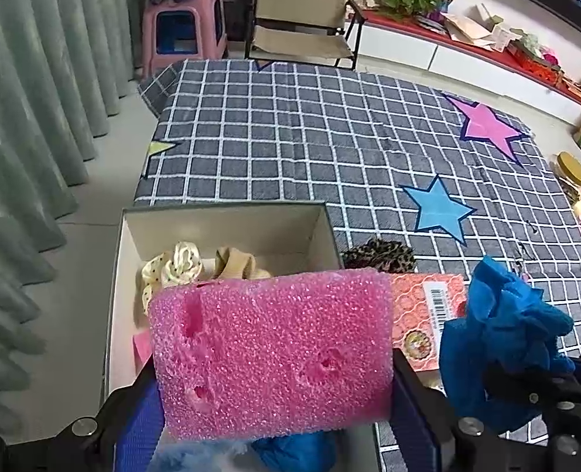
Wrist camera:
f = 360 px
Guess how far pixel <300, 280> is from the lens.
[A] 9.6 cm [B] 20.0 cm [C] 86.4 cm [D] 41.6 cm

[A] 9.6 cm

Depth of the open white cardboard box seen at <226, 221> from the viewer?
[A] 35.6 cm [B] 18.9 cm [C] 10.0 cm

[A] 35.6 cm

Tell me the distance between the camera and pixel <241, 346>.
[A] 14.0 cm [B] 5.9 cm [C] 9.1 cm

[C] 9.1 cm

